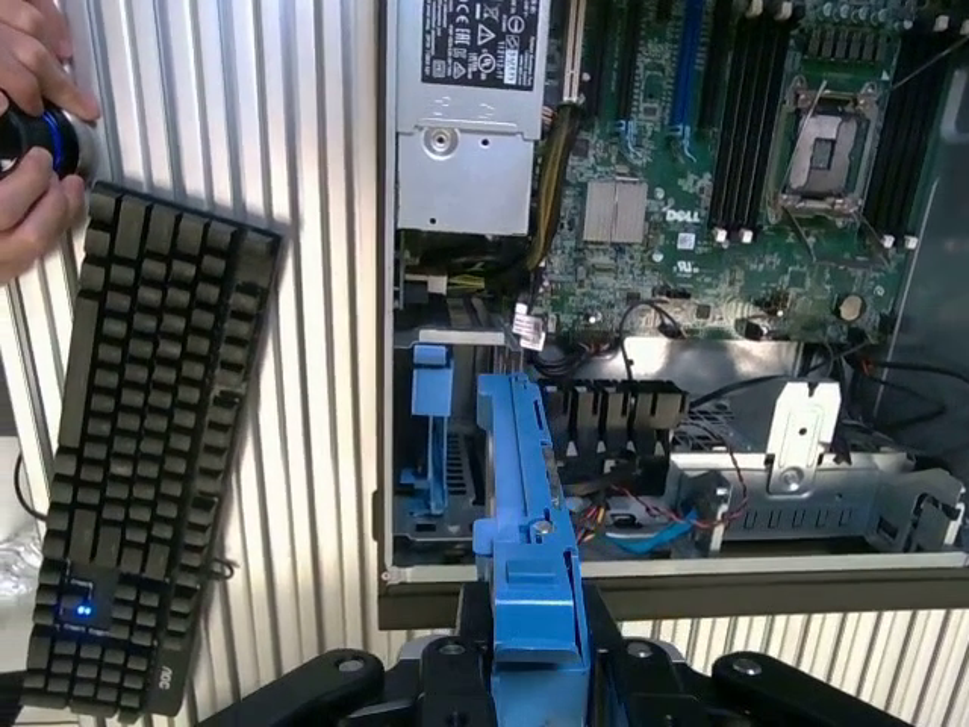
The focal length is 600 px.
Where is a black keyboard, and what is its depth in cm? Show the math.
Position in the image: (176, 279)
Edges: (60, 443), (227, 471)
Apparent size = sqrt((227 - 60)**2 + (471 - 443)**2) = 169 px
True size ~ 12.2 cm
Distance = focal length * true size / apparent size = 600 * 12.2 / 169 = 43.3 cm
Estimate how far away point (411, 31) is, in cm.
25.9
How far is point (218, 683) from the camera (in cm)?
55.7
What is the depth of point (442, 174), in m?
0.280
